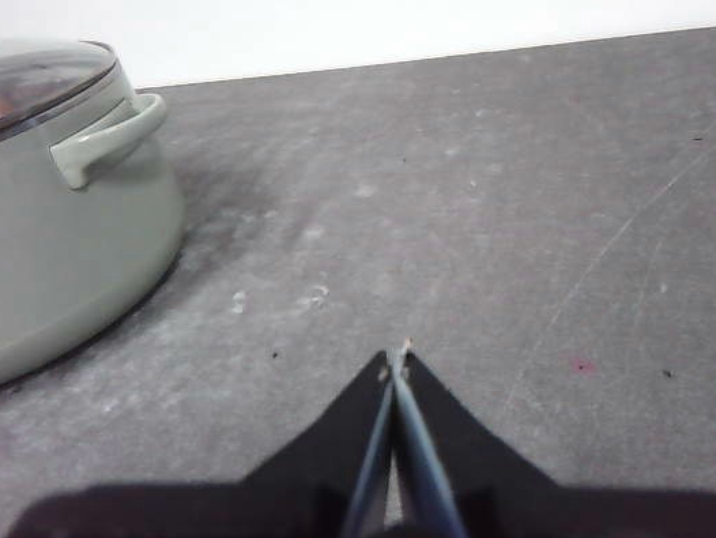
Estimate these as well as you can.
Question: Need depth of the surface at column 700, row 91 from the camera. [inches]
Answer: ~20 inches.

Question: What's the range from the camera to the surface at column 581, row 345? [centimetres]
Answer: ~30 centimetres.

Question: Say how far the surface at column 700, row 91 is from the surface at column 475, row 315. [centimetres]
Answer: ~34 centimetres.

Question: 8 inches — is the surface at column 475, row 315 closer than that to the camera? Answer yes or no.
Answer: No.

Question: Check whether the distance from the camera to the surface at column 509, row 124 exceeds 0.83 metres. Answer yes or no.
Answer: No.

